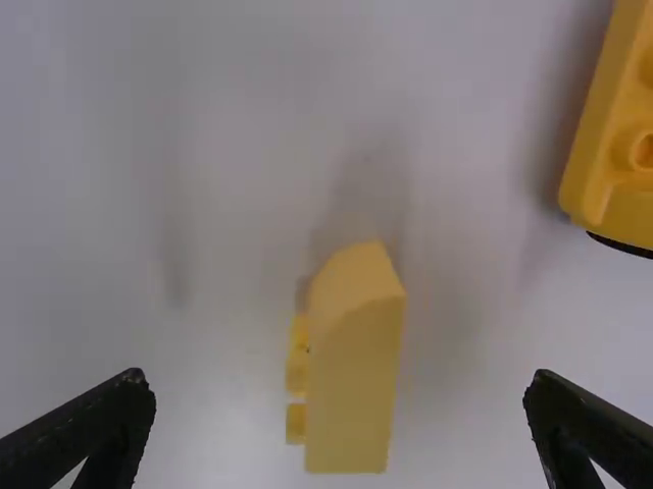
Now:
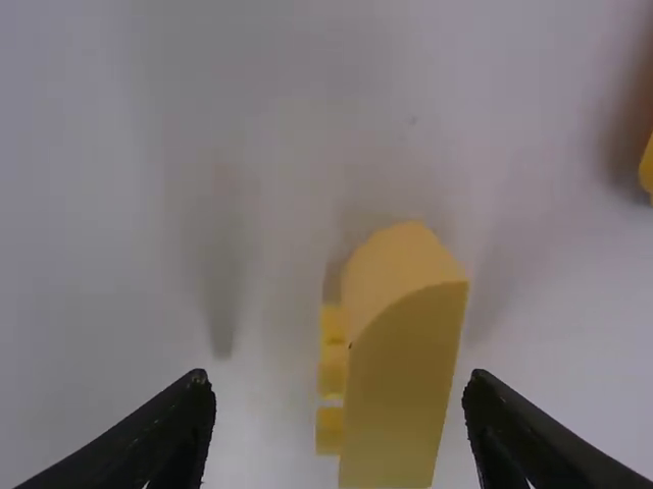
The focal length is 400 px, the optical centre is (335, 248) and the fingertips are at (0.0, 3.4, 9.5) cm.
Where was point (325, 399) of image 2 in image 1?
[294, 396]
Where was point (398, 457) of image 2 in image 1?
[355, 444]
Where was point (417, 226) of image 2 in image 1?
[374, 247]
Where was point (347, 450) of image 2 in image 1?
[311, 441]
